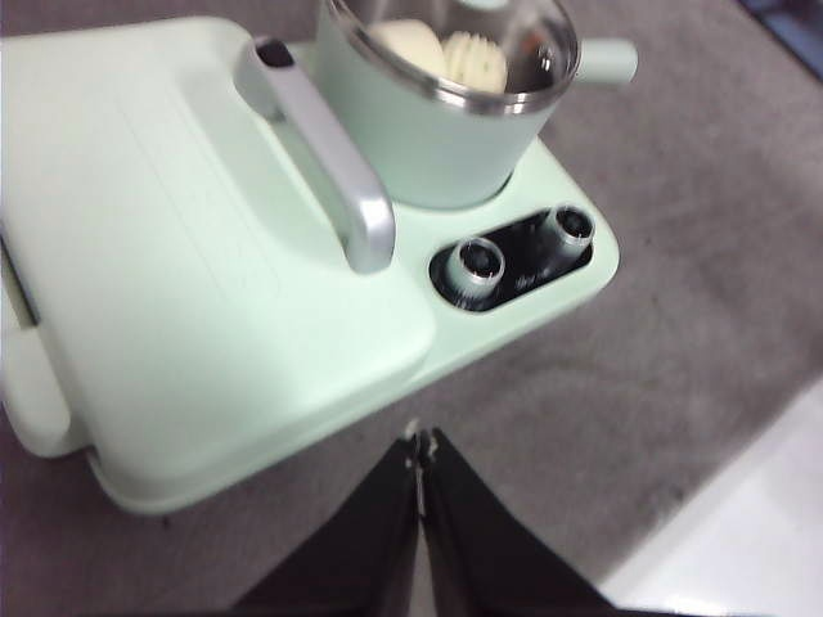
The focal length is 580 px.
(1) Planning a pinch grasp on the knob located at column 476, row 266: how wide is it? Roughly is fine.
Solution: Approx. 33 millimeters
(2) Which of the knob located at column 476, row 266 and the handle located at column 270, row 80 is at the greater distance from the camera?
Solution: The knob
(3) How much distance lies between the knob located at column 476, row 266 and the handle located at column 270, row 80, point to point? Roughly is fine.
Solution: Approx. 150 millimeters
